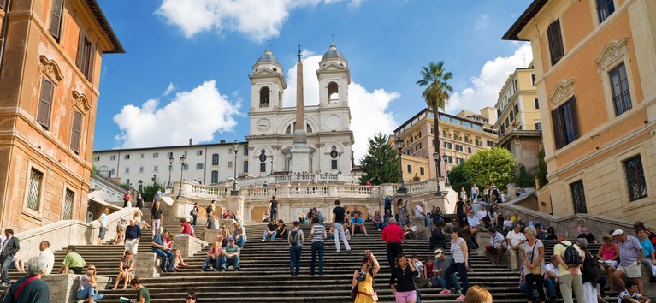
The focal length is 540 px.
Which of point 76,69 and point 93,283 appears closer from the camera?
point 93,283

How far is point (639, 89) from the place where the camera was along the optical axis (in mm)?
18760

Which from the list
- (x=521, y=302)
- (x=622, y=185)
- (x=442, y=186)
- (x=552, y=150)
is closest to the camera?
(x=521, y=302)

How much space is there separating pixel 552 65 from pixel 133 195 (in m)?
52.5

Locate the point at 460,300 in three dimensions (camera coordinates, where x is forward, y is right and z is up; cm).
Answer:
(1276, 315, -352)

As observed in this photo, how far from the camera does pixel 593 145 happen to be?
21.4 metres

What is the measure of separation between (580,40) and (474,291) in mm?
20846

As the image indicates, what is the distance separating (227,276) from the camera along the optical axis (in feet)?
51.0

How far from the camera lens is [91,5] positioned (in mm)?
26099

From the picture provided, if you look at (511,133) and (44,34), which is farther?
(511,133)

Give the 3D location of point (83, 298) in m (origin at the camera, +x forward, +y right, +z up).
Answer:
(13.51, -6.15, -3.69)

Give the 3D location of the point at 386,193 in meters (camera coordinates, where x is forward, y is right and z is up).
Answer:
(40.24, 4.35, -3.17)

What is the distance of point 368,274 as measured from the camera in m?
9.85

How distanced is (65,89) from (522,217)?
21.3m

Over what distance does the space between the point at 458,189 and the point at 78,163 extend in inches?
1784

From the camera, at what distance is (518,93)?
69305 millimetres

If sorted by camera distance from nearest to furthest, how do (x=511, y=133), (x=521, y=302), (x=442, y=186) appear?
(x=521, y=302) < (x=442, y=186) < (x=511, y=133)

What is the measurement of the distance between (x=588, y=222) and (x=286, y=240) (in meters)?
11.6

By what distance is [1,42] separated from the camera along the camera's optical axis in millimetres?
20220

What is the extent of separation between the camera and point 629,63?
19278 millimetres

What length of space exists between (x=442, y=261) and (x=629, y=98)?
10.6 metres

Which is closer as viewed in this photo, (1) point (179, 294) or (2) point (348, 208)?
(1) point (179, 294)

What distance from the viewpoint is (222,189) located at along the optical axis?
131ft
